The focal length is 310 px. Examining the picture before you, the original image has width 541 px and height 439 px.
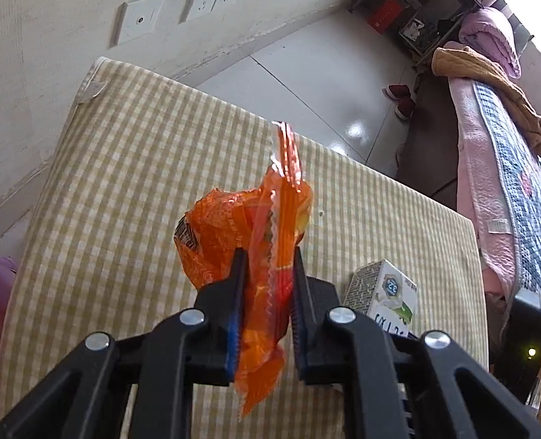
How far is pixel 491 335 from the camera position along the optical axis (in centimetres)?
51.6

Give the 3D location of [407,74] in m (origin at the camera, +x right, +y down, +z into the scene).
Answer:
(0.920, -0.937, 1.767)

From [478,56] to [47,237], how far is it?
5.184 feet

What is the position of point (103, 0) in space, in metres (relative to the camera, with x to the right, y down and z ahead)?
(-0.234, -0.292, 0.304)

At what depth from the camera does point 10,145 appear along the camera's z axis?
356 millimetres

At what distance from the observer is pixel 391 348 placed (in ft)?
0.249

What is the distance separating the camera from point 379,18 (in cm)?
177.3

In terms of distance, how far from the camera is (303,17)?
1.192m

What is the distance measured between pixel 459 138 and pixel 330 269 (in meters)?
0.786

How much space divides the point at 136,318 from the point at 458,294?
1.233ft

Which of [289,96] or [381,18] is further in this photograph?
[381,18]

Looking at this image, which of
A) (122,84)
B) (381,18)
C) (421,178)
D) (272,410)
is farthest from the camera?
(381,18)

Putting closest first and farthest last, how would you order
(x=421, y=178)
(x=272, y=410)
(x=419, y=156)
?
(x=272, y=410) < (x=421, y=178) < (x=419, y=156)

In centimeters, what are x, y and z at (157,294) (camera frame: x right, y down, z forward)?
(-7.3, 5.1, 19.1)

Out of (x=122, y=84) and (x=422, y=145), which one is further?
(x=422, y=145)

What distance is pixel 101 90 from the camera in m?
0.219

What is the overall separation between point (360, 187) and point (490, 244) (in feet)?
1.143

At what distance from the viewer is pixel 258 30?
3.055 feet

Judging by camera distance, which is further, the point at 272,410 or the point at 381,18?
the point at 381,18

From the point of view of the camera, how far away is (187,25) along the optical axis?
0.555 m

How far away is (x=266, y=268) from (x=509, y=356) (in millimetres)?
139

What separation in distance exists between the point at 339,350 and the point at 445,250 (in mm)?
370

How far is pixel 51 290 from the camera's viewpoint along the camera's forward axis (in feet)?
0.511
